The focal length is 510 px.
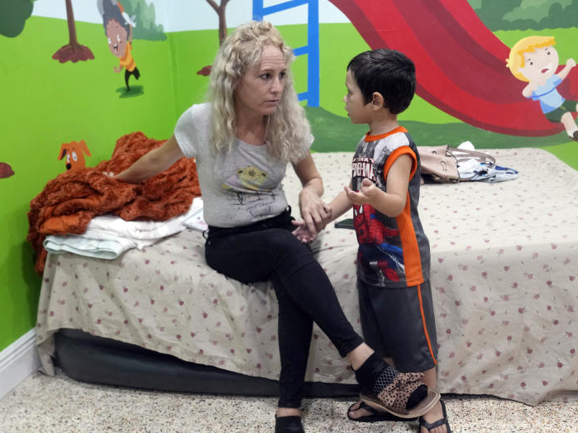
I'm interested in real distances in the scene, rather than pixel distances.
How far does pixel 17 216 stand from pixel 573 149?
114 inches

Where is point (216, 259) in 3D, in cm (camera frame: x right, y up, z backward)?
(-23, -14, -165)

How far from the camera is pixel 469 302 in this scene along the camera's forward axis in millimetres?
1579

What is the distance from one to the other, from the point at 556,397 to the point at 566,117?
190 cm

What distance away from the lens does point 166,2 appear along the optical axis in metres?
3.16

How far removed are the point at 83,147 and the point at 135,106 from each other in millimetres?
575

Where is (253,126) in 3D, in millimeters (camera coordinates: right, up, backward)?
(-111, 283, -1625)

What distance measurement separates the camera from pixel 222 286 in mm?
1648

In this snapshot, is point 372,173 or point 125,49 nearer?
point 372,173

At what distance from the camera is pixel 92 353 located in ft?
5.99

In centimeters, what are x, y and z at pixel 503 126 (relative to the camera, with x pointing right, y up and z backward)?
(128, 54, -300)

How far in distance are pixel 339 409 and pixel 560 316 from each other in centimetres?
76

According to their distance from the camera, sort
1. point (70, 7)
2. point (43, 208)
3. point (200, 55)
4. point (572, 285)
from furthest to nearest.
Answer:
point (200, 55) → point (70, 7) → point (43, 208) → point (572, 285)

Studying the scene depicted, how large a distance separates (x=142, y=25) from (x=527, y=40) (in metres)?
2.16

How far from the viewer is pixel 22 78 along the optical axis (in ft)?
6.26

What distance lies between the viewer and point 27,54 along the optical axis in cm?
193

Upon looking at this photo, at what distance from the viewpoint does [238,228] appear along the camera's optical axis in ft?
5.33

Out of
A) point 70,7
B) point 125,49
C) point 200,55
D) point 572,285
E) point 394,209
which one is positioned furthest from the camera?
point 200,55

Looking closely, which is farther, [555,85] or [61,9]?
[555,85]

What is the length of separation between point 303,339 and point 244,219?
406 millimetres

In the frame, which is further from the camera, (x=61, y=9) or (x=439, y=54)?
(x=439, y=54)

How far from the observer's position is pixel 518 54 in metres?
2.87

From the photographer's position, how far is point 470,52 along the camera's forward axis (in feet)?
9.56
